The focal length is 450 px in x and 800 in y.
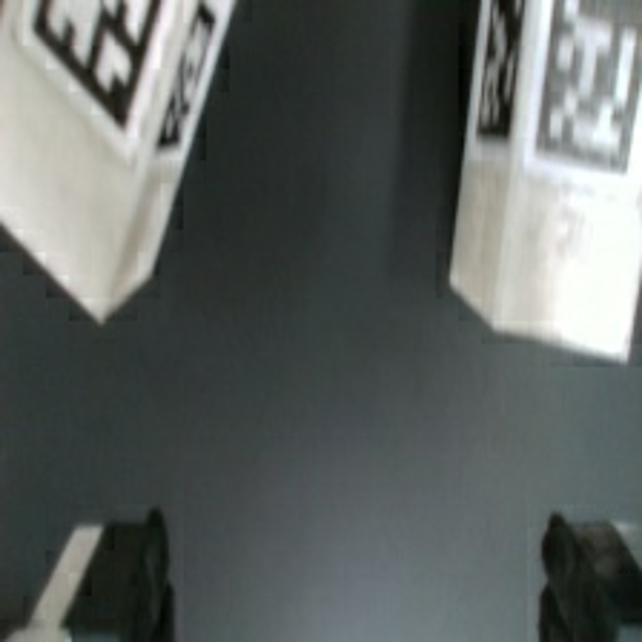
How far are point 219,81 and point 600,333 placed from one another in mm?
94

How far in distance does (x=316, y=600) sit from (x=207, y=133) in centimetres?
8.3

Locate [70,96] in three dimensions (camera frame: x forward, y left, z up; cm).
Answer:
(9.0, 5.0, 2.4)

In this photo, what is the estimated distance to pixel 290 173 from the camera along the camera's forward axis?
12.2 centimetres

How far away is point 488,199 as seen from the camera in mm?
99

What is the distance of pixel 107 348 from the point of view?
0.126 m

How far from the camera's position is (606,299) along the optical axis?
90mm

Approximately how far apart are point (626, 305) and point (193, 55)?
9.4cm

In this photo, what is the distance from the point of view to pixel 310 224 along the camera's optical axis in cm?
12.4

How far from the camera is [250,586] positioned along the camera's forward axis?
137mm

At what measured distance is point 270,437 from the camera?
132 mm

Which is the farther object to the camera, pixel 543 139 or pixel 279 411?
pixel 279 411

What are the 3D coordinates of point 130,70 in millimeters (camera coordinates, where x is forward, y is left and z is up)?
(89, 38, 27)

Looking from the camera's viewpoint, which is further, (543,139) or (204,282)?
(204,282)

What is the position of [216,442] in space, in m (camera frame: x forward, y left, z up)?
(0.131, 0.032, -0.021)

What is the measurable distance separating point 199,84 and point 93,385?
0.057m

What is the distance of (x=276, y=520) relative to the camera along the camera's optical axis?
5.32 inches

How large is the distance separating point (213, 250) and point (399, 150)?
5.3 centimetres

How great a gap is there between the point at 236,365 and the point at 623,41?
3.89 inches

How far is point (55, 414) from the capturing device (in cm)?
12.8

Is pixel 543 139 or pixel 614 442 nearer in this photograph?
pixel 543 139
